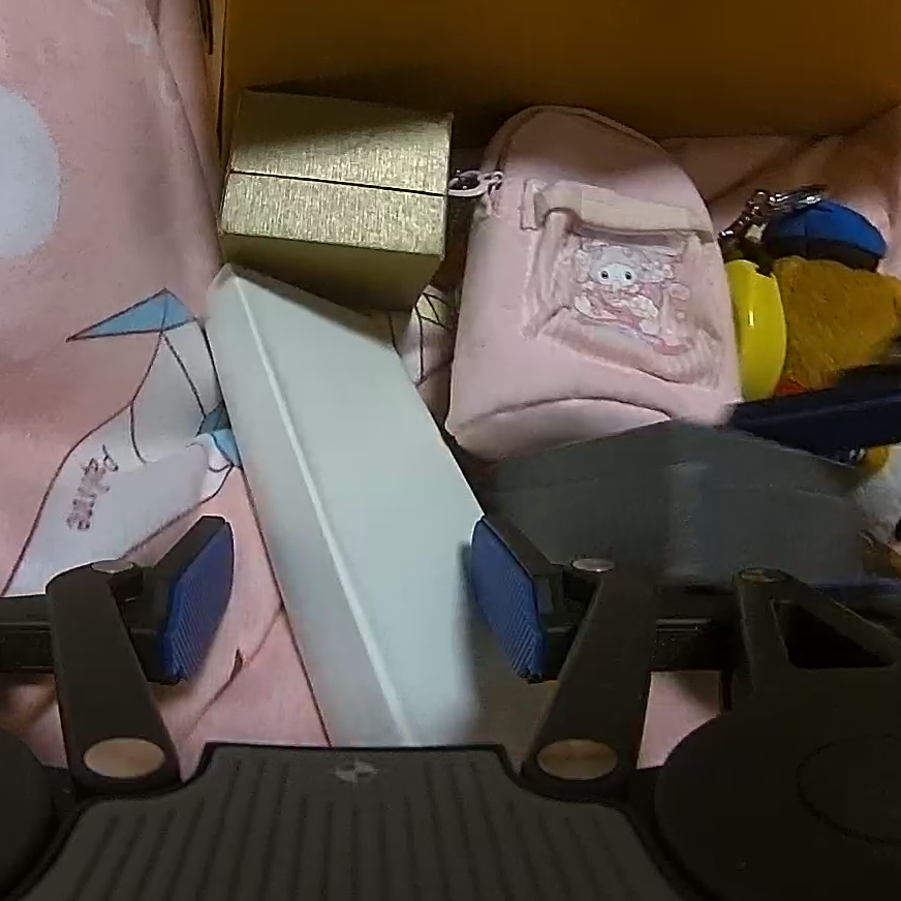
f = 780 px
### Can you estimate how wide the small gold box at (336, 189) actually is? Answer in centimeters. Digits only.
5.8

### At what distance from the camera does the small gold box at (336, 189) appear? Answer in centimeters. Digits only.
20.0

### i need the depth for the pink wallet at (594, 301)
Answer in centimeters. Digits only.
21.2

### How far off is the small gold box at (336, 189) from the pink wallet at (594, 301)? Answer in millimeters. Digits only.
79

